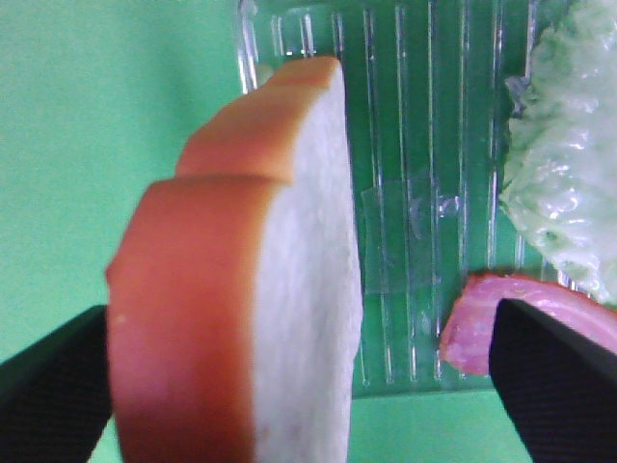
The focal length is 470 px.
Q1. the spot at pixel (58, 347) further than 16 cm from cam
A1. No.

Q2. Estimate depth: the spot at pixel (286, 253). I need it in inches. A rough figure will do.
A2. 3 in.

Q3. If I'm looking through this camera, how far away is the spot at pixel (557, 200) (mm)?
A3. 180 mm.

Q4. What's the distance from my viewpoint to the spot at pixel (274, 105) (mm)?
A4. 99 mm.

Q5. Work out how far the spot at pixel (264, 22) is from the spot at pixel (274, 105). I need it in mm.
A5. 83 mm.

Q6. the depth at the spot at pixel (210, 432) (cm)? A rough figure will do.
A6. 6 cm.

